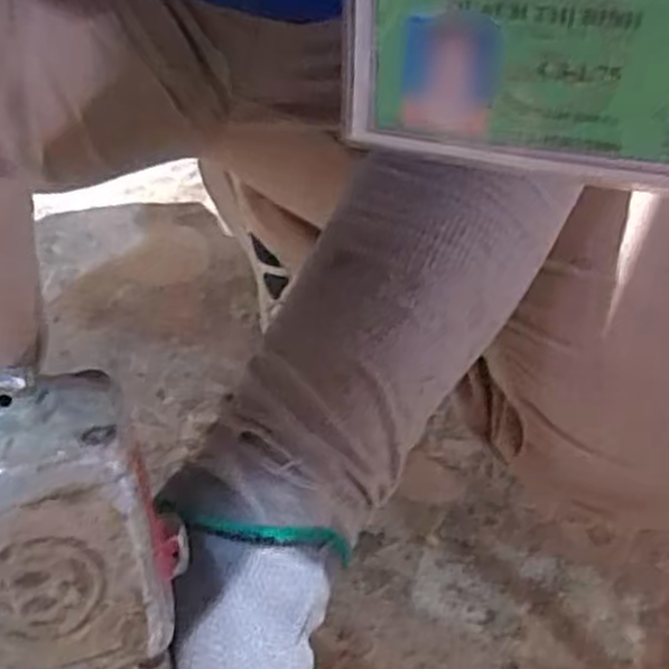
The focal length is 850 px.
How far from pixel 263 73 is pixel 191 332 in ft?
0.949

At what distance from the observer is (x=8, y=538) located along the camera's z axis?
0.178 metres

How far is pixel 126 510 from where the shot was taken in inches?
7.38

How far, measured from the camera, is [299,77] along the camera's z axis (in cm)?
41.9

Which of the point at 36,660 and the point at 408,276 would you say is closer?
the point at 36,660

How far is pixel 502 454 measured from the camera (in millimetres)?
390

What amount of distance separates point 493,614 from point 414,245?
27.0 cm

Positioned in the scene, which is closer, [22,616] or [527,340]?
[22,616]

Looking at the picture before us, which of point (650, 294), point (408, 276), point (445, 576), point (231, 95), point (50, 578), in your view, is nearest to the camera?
point (50, 578)

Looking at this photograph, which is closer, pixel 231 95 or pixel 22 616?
pixel 22 616

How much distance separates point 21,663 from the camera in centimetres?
18.8

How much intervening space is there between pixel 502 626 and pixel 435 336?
0.829 ft

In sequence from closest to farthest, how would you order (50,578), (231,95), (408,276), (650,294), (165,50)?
(50,578), (408,276), (650,294), (165,50), (231,95)

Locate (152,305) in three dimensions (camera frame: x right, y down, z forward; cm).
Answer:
(-14.7, -2.2, 68.8)

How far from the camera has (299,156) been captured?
45.8 centimetres

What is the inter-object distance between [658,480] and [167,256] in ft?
1.608

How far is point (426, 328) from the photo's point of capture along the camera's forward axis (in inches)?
11.03

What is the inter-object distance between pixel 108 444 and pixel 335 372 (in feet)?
0.334

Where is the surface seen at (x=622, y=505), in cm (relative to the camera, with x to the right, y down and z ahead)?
(12.3, 7.4, 35.9)

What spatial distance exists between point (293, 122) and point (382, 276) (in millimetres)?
174

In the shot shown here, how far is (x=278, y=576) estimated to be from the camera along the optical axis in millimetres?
238

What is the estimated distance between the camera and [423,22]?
22.3 centimetres

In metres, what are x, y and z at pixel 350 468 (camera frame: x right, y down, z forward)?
(0.005, 0.042, 0.258)
